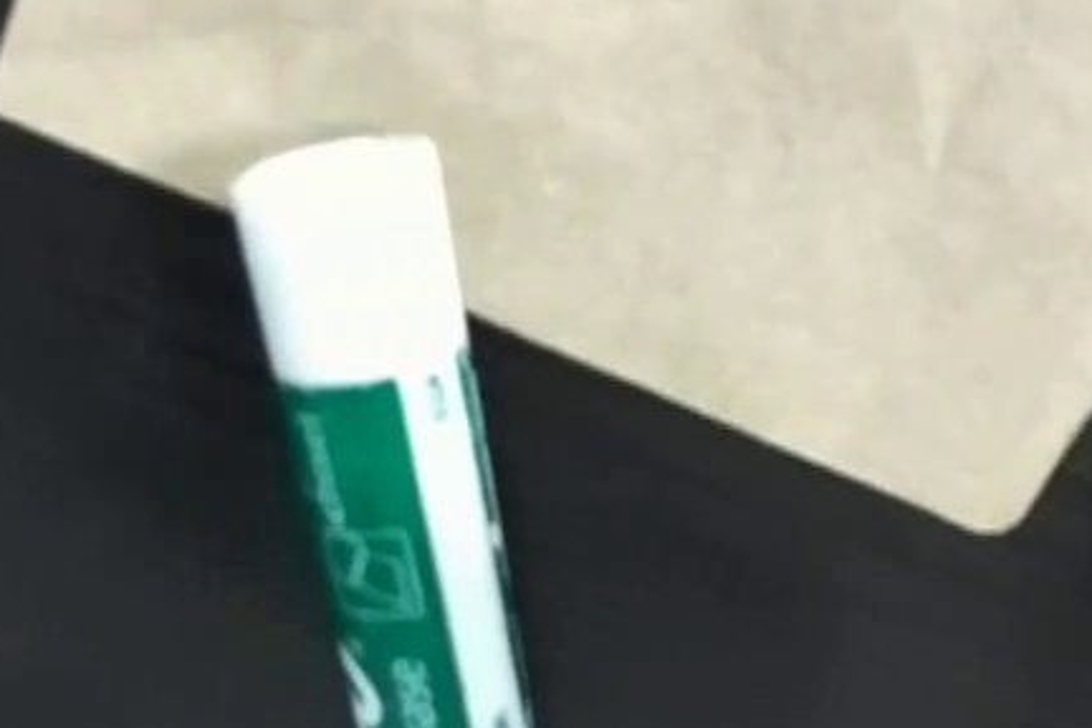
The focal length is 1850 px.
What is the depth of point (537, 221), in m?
0.170
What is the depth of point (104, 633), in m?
0.198
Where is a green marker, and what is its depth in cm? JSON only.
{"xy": [337, 206], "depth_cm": 15.7}
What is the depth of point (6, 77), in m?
0.168
